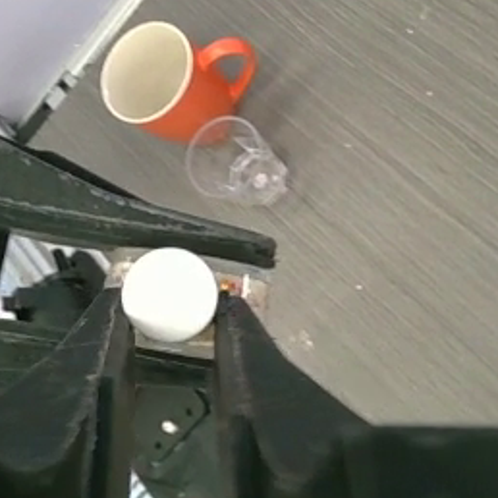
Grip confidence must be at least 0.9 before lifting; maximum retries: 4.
### Looking at the picture, what's the actual width of the round white cap located at column 168, row 294?
roughly 1.6 centimeters

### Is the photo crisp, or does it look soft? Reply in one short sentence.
The photo looks a bit soft, with little fine detail.

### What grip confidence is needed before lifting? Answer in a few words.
At least 0.9

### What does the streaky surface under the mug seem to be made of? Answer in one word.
Wood

### If I'm looking through this camera, how far away is the round white cap located at column 168, row 294?
roughly 12.7 centimeters

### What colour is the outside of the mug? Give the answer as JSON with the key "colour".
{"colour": "orange"}

